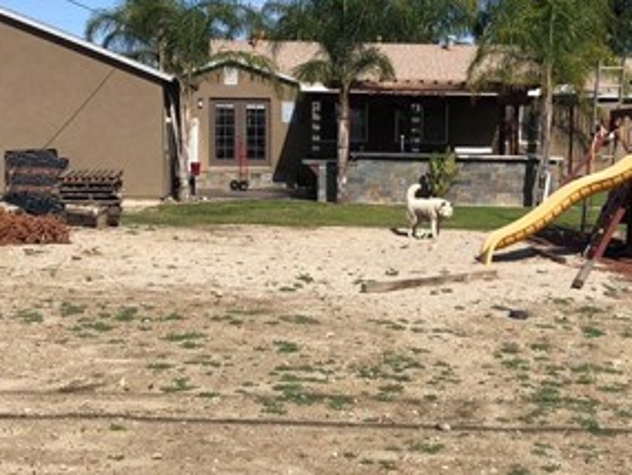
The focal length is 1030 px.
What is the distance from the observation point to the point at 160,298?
12648mm

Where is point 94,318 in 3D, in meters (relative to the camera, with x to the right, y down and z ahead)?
(-2.40, 0.88, 11.20)

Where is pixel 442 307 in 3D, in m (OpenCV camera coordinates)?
(1.54, 0.85, 12.53)

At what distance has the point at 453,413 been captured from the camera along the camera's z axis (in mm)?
7716

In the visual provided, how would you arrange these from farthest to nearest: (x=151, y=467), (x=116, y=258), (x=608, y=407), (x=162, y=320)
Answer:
(x=116, y=258)
(x=162, y=320)
(x=608, y=407)
(x=151, y=467)

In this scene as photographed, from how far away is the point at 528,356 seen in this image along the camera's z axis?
989cm

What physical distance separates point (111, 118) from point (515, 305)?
666 inches

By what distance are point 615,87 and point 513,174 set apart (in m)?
13.8

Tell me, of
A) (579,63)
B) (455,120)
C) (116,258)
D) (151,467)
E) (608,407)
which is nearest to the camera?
(151,467)

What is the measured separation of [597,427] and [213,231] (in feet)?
44.2

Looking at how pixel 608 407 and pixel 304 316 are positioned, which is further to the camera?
pixel 304 316

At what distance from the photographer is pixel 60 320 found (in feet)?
36.2

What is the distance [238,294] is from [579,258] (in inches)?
272

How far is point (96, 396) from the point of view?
7982mm

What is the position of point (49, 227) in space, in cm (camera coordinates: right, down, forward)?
(-460, -17, 1790)

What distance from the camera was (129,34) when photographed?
96.6 feet

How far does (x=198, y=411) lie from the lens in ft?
24.9

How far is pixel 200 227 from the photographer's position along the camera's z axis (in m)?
20.9

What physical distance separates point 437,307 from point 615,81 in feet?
94.4

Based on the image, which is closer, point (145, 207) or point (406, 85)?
point (145, 207)

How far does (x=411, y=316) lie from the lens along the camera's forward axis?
1187cm

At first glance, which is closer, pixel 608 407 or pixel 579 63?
pixel 608 407

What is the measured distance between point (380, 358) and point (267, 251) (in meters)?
7.88
